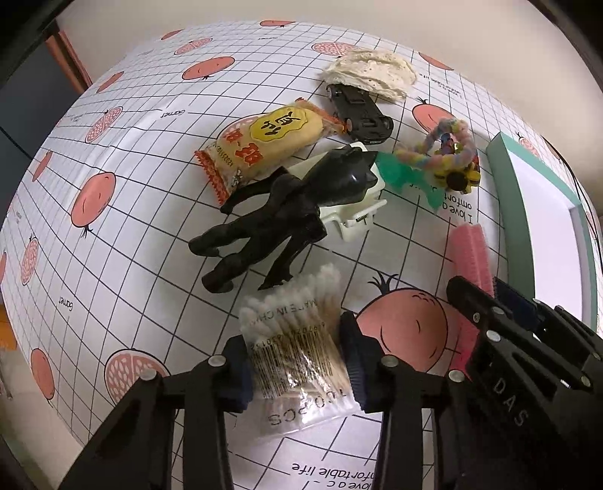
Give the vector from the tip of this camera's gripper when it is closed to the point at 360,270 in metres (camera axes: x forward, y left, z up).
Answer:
(0.005, -0.037, 0.028)

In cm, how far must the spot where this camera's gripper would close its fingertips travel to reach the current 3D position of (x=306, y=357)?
4.4

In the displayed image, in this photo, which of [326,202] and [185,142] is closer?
[326,202]

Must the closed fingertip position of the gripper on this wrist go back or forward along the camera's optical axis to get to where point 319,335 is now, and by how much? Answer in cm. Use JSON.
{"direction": "back", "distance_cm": 4.1}

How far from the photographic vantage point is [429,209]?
148 millimetres

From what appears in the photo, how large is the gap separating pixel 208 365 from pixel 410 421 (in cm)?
7.0

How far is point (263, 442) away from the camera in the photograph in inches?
4.21

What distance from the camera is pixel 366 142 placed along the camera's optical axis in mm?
143

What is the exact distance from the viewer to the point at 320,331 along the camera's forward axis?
0.09 m

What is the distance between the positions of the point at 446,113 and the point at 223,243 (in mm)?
264

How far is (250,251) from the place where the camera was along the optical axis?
10.8 cm

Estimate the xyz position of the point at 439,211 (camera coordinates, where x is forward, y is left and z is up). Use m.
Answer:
(0.148, -0.104, 0.036)

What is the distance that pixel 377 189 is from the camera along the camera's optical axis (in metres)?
0.12

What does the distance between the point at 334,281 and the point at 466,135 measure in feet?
0.46

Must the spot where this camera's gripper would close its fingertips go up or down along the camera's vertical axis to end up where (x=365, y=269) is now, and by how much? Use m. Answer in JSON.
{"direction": "up", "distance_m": 0.029}

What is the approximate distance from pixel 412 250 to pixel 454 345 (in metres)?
0.07

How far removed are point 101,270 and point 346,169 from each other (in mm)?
190

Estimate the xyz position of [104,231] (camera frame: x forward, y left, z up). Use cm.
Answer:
(14.3, 16.6, 2.3)

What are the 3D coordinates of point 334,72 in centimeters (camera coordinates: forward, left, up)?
(14.6, -2.9, 15.7)

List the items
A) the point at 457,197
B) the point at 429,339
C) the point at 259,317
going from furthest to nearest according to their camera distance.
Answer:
the point at 457,197 > the point at 429,339 > the point at 259,317

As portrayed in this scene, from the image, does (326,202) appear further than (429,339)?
No

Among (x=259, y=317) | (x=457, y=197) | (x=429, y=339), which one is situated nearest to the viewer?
(x=259, y=317)

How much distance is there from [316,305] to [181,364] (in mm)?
96

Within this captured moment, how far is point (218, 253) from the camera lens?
13.3 cm

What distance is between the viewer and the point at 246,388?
0.07 meters

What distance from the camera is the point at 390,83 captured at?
13.6cm

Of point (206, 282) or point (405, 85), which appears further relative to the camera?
point (405, 85)
